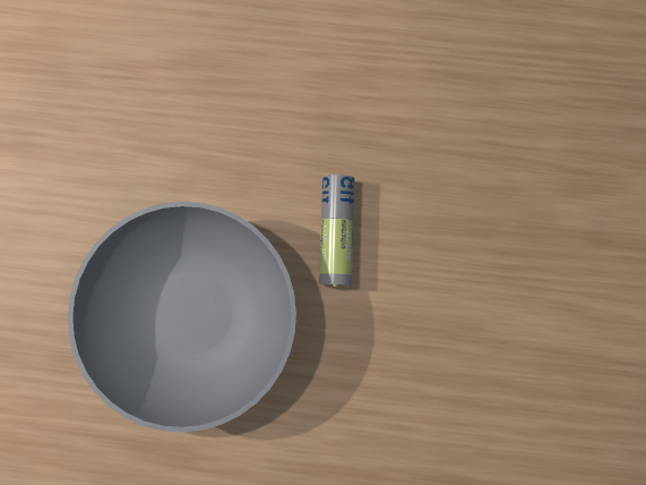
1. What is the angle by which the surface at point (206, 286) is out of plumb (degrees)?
90
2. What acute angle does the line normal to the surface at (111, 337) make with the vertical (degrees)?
46
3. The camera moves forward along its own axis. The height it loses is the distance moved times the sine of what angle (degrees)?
85
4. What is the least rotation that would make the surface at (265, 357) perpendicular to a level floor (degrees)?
34
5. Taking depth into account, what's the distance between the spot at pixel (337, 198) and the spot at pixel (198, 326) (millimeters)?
122
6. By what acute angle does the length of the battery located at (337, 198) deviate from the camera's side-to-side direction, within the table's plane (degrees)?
88
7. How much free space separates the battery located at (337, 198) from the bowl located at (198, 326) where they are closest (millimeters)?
27
